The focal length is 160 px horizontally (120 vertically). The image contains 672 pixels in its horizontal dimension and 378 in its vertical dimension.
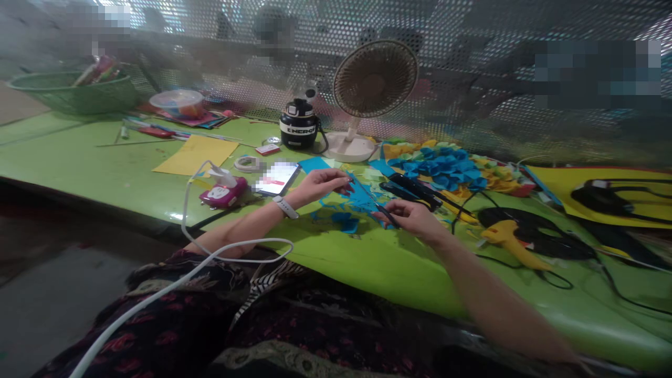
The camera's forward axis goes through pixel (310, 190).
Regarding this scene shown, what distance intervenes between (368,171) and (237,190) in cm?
37.5

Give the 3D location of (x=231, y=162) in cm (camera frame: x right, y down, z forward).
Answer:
(-22.6, -10.7, 46.8)

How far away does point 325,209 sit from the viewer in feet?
1.24

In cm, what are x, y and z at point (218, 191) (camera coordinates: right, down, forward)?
(-20.0, 0.1, 35.3)

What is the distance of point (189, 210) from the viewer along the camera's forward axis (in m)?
0.35

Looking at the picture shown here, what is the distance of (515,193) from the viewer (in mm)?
469

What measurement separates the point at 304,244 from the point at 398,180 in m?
0.31

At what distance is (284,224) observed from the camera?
34.1 cm

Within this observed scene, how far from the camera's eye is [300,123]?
1.546ft

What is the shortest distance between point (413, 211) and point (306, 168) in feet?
0.99

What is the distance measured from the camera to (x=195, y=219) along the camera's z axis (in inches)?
13.15

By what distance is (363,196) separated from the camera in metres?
0.41

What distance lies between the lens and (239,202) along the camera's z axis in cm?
36.4

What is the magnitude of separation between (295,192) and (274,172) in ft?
0.62

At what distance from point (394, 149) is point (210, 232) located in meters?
0.62

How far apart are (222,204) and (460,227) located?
543 millimetres

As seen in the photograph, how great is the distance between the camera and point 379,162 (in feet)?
1.75

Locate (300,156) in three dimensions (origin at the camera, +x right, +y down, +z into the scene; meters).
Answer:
(-0.032, -0.146, 0.522)
